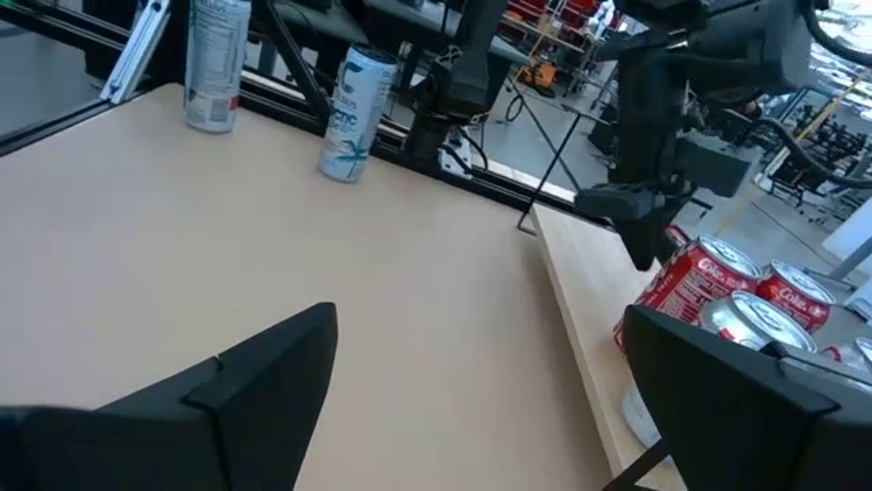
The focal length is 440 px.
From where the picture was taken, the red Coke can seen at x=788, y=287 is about 14.3 inches away.
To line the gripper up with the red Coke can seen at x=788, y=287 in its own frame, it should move 10.9 inches right and 4.0 inches down.
